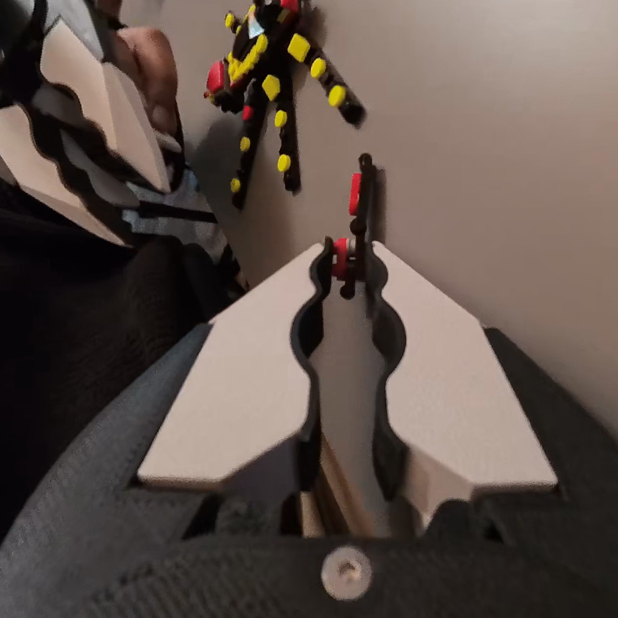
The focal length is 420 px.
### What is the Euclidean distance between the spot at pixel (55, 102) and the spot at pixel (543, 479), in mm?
distance from the spot at pixel (55, 102) to the spot at pixel (543, 479) is roughly 276 millimetres

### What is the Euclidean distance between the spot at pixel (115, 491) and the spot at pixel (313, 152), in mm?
distance from the spot at pixel (115, 491) to the spot at pixel (313, 152) is roughly 162 millimetres

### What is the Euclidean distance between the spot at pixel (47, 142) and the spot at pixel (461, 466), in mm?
distance from the spot at pixel (47, 142) to the spot at pixel (461, 466) is roughly 240 millimetres

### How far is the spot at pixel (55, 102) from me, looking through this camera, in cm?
From the viewpoint of this photo, the spot at pixel (55, 102) is 23.3 centimetres away.

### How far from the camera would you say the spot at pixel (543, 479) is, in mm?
The spot at pixel (543, 479) sits 63 millimetres from the camera.

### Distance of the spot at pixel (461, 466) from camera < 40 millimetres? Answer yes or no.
no

